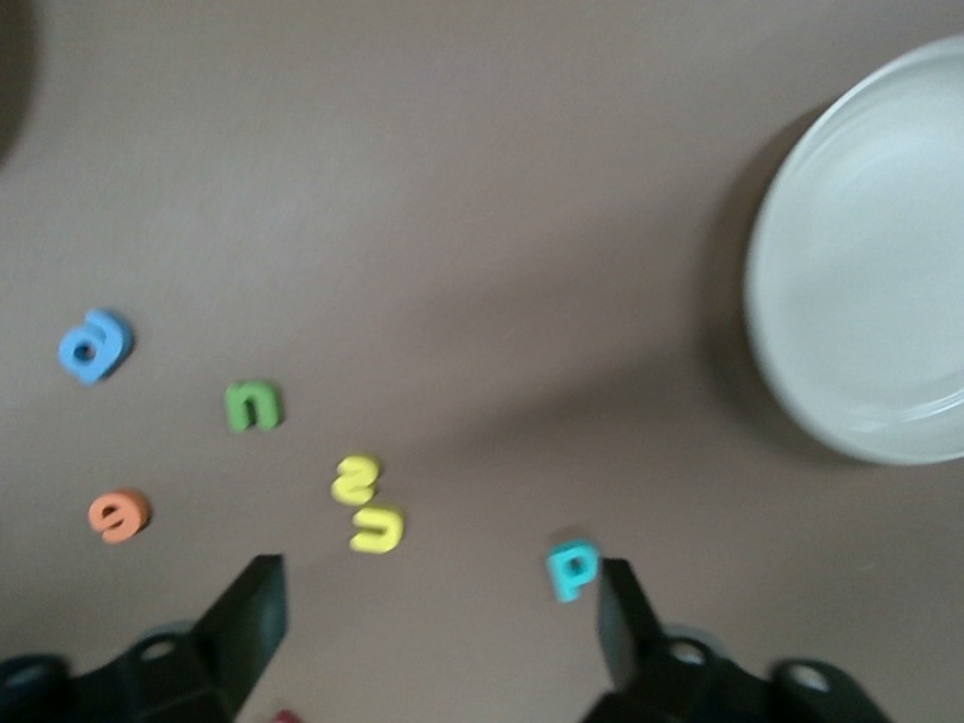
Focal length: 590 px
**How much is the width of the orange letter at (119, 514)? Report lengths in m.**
0.028 m

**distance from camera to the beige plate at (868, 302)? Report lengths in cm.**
29.6 cm

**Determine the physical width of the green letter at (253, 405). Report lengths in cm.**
2.6 cm

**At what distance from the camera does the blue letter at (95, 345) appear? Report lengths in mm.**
281 mm

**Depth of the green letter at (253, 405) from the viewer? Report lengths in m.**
0.297 m

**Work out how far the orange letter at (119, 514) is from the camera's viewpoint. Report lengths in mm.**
300 mm

